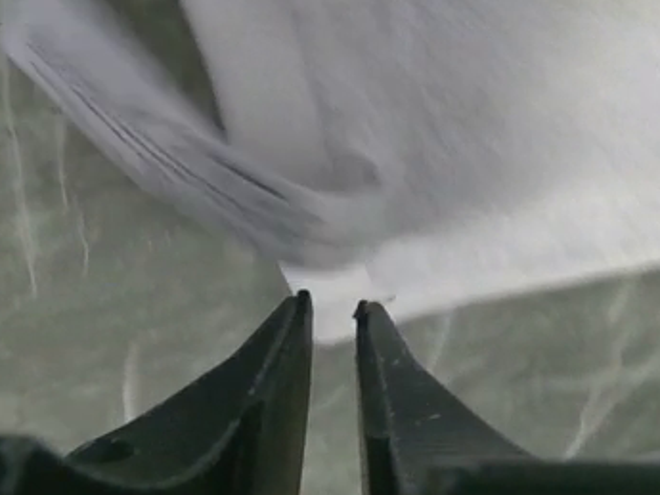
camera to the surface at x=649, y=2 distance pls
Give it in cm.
13.0 centimeters
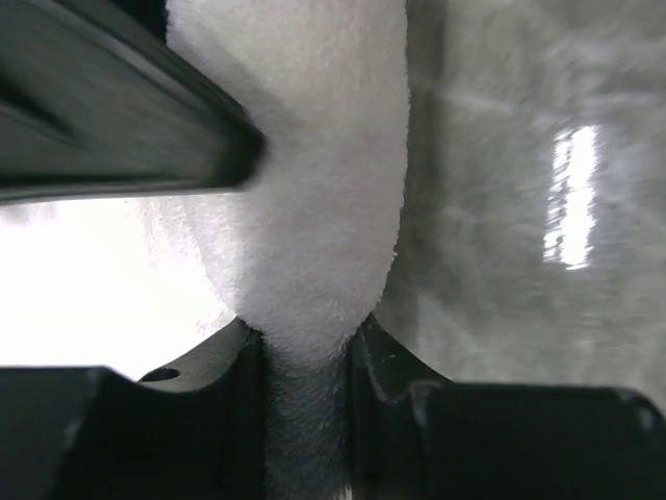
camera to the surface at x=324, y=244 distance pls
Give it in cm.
10.0 centimeters
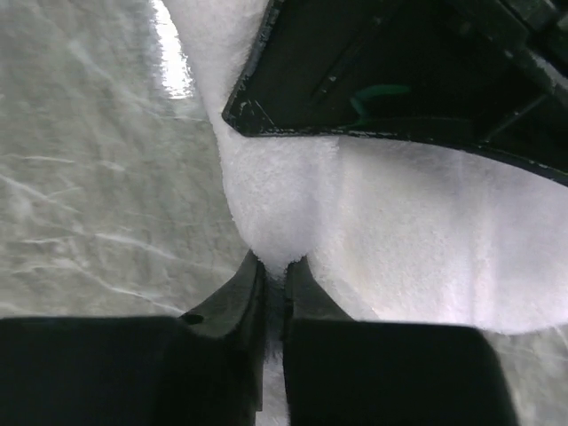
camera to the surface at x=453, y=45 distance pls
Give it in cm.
7.4 centimeters
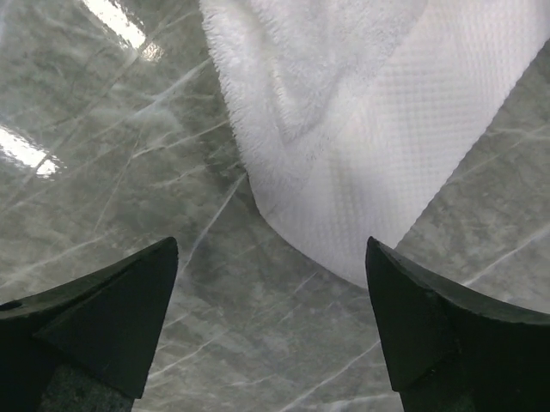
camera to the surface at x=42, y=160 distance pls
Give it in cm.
14.0 centimeters
